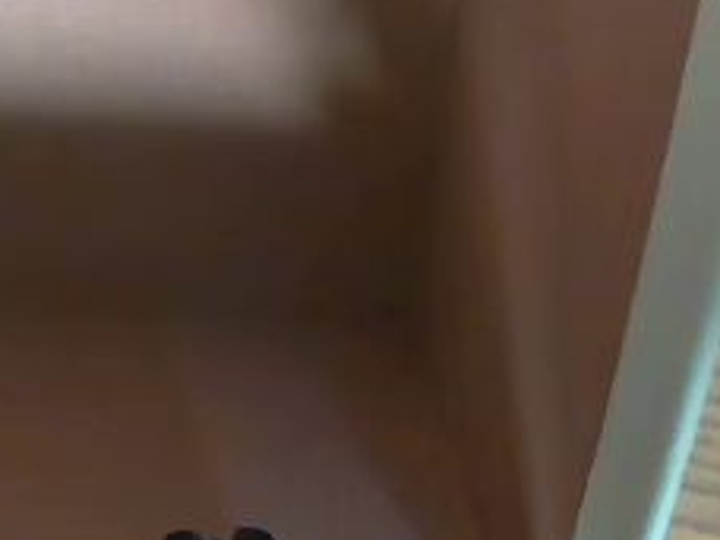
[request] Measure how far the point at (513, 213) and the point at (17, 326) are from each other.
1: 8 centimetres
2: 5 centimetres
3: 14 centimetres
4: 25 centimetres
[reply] 1
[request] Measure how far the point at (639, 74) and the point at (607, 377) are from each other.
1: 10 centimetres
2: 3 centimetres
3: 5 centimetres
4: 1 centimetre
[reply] 2
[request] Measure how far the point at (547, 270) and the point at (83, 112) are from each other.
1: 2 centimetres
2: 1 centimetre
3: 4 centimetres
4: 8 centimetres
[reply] 4
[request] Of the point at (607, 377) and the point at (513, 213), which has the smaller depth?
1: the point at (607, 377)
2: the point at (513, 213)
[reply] 1
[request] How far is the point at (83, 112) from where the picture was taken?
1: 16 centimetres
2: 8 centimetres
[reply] 1
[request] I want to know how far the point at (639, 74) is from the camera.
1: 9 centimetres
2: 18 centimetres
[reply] 1
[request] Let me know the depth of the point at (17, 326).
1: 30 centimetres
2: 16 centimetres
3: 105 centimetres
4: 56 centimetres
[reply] 2
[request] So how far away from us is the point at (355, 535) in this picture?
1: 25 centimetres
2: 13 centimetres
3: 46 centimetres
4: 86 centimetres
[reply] 2
